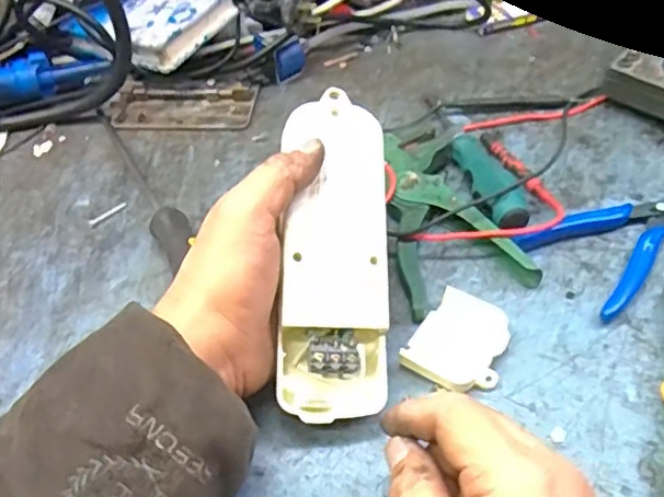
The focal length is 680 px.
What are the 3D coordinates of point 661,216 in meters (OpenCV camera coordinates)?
(0.225, -0.022, 0.467)

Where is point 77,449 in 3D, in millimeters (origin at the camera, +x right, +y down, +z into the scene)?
(-107, 85, 288)

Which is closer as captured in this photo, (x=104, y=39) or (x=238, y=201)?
(x=238, y=201)

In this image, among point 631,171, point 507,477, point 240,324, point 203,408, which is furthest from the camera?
point 631,171

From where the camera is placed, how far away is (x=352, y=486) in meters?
0.356

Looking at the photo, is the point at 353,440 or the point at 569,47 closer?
the point at 353,440

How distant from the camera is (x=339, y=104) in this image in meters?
0.402

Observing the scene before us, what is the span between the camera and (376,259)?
1.238ft

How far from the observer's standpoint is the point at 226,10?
0.608 metres

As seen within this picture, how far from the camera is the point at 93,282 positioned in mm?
473

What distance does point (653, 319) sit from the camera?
417mm

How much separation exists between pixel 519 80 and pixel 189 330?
413 millimetres

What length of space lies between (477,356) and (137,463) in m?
0.200

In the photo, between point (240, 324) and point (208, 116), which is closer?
point (240, 324)

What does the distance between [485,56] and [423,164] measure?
19.6cm

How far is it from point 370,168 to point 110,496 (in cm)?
21.8

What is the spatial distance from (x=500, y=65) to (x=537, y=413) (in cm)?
36.1

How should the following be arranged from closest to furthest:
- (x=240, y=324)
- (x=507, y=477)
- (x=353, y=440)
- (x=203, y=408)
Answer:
(x=507, y=477)
(x=203, y=408)
(x=240, y=324)
(x=353, y=440)

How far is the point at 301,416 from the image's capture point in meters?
0.361

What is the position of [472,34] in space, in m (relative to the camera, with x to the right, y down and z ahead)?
(0.136, -0.207, 0.659)

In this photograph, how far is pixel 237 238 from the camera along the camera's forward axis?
1.108ft

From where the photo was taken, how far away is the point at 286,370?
37.7 cm

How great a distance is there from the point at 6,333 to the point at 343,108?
0.262m
